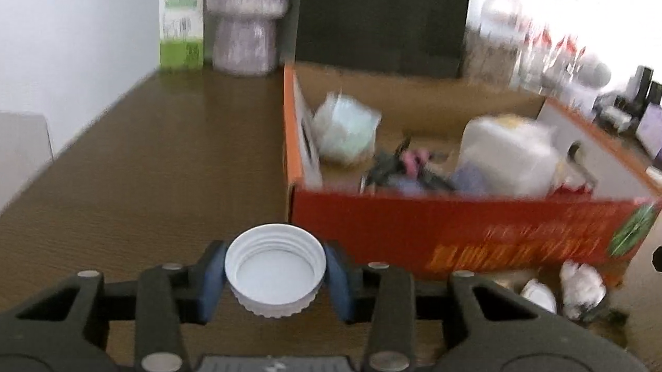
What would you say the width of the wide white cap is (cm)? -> My estimate is 3 cm.
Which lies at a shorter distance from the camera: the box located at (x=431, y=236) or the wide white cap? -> The nearer one is the wide white cap.
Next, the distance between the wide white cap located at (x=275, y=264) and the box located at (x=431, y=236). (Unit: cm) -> Straight line: 12 cm.
